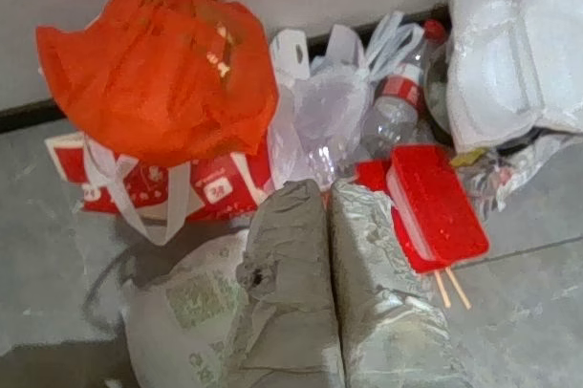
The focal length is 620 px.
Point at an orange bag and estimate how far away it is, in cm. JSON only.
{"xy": [159, 75], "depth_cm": 60.9}
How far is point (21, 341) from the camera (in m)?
0.842
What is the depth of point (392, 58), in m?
0.863
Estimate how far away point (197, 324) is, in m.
0.692
